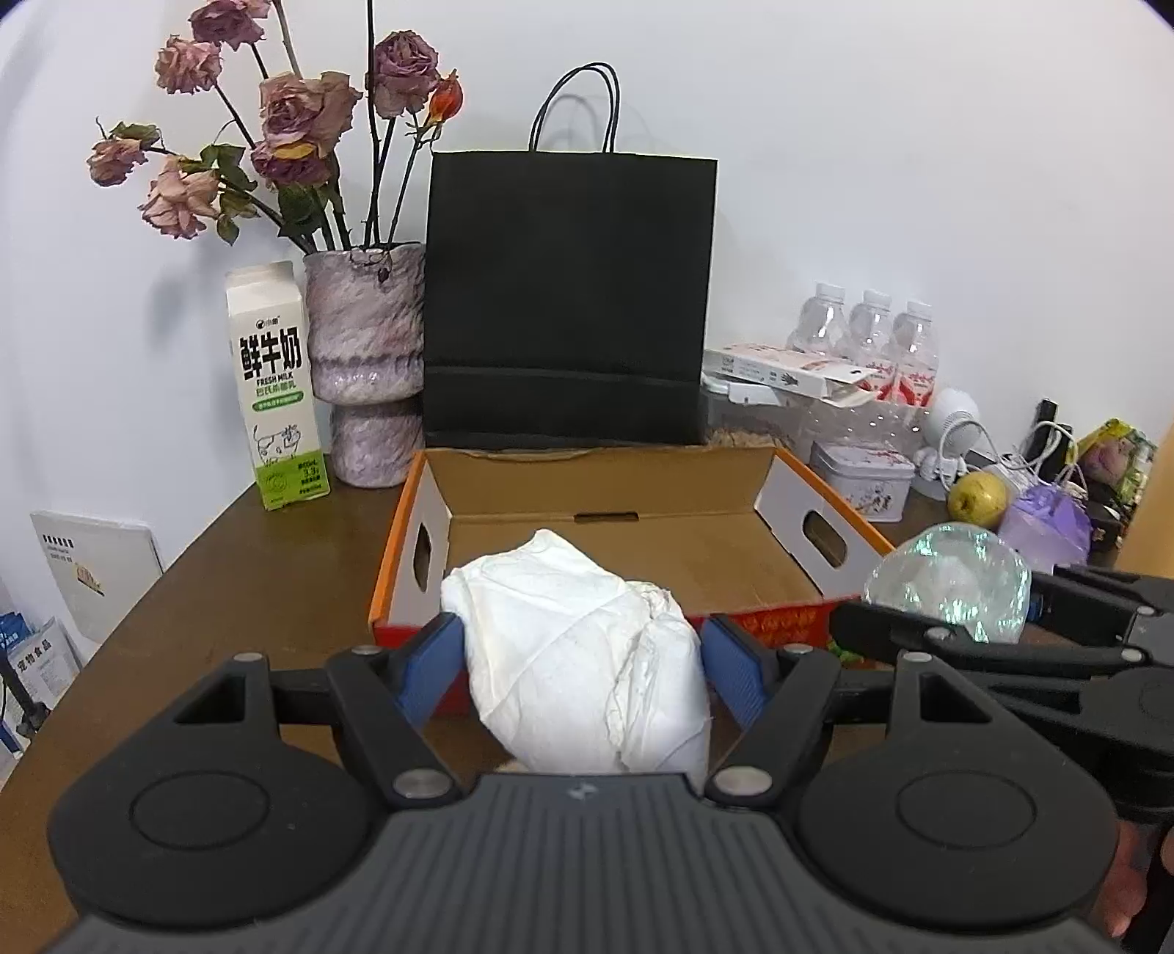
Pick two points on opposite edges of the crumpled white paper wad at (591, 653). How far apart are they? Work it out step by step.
Real size: about 6.3 cm
Edge pixels: (464, 645), (701, 661)
Size in the image = sqrt((701 - 464)^2 + (661 - 645)^2) = 238 px
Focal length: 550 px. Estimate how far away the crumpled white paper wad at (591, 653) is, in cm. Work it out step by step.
Depth = focal length * real size / size in the image = 550 * 6.3 / 238 = 14.6 cm
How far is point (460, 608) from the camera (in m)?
0.151
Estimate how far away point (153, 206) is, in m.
0.285
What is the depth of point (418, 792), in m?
0.056
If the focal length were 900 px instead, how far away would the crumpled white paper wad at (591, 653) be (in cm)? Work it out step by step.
Depth = focal length * real size / size in the image = 900 * 6.3 / 238 = 23.8 cm
